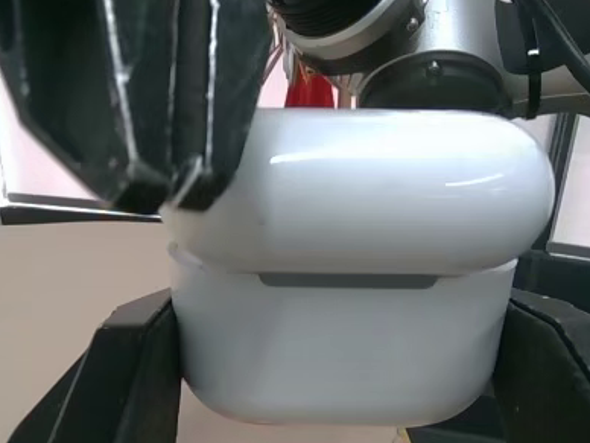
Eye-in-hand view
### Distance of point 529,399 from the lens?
8.1 centimetres.

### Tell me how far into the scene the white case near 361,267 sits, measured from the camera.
7.4 centimetres.

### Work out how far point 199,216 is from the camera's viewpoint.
7.0 centimetres.

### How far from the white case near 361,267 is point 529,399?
3.2 centimetres.

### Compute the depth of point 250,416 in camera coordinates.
8.8 centimetres.

